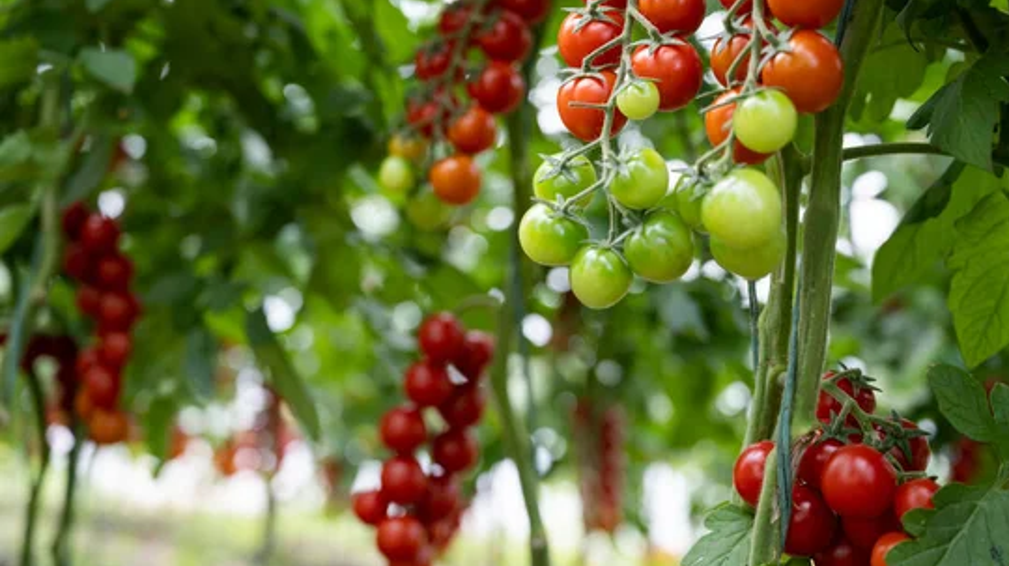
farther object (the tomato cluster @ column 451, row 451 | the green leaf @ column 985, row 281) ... The tomato cluster
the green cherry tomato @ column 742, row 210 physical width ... 2.9 centimetres
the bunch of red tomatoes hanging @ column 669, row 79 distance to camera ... 70.6 centimetres
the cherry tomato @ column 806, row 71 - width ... 2.7 centimetres
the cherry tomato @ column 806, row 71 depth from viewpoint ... 65.2 centimetres
